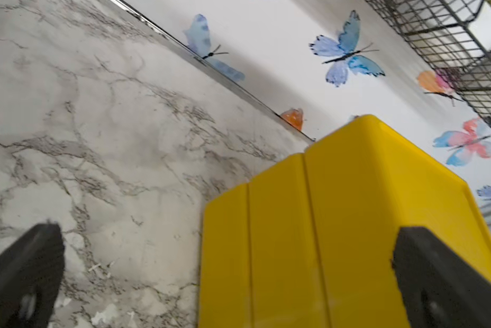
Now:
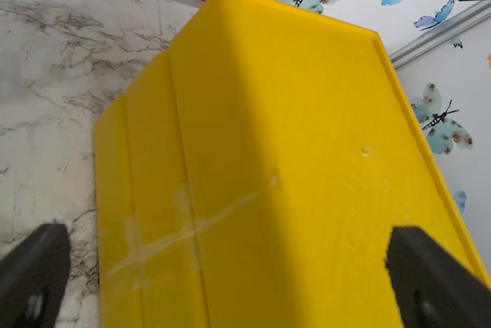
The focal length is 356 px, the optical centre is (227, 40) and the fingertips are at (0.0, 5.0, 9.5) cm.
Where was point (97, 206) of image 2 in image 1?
[199, 282]
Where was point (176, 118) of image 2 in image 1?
[308, 208]
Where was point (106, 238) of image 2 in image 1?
[207, 314]
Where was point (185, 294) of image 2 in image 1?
out of view
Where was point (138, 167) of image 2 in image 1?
[260, 246]
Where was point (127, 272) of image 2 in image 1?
out of view
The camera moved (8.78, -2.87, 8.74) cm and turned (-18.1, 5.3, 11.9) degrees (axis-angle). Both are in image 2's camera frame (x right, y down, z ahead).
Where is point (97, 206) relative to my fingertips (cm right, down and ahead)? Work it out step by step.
In image 1: (199, 282)
Lens distortion: small
Corrected for the turn = (199, 282) rotated by (18.1, -5.3, -11.9) degrees = (205, 148)
Parallax in x = 205 - 97 = 108 px
Pixels from centre = 205 - 227 = -22 px
Depth = (focal length · move right - pixels from centre · move ahead) / parallax = (356 · 8.78 - (-22) · 8.74) / 108 = (3125.68 - (-192.28)) / 108 = 3317.96 / 108 = 30.7 cm
Right of the camera ≈ -11.2 cm
Down from the camera ≈ 13.4 cm
From the fingertips = (right, down, depth) - fingertips = (-11.2, 13.4, 30.7) - (0.0, 5.0, 9.5) = (-11.2, 8.4, 21.2) cm
Between the fingers? no
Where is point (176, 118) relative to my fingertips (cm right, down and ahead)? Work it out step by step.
In image 1: (308, 208)
Lens distortion: small
Corrected for the turn = (308, 208) rotated by (18.1, -5.3, -11.9) degrees = (287, 69)
Parallax in x = 287 - 176 = 111 px
Pixels from centre = 287 - 227 = 60 px
Depth = (focal length · move right - pixels from centre · move ahead) / parallax = (356 · 8.78 - 60 · 8.74) / 111 = (3125.68 - 524.4) / 111 = 2601.28 / 111 = 23.4 cm
Right of the camera ≈ -3.4 cm
Down from the camera ≈ 4.8 cm
From the fingertips = (right, down, depth) - fingertips = (-3.4, 4.8, 23.4) - (0.0, 5.0, 9.5) = (-3.4, -0.2, 13.9) cm
Between the fingers? no
